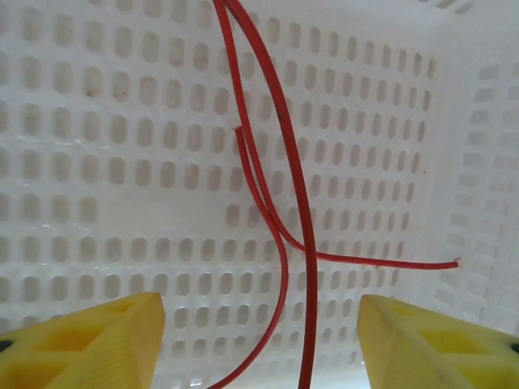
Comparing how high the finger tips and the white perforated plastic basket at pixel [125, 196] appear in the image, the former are lower.
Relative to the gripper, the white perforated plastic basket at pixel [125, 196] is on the left.
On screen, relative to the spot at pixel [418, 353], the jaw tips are higher.
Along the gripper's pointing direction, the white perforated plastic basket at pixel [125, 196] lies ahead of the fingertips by 40 mm.
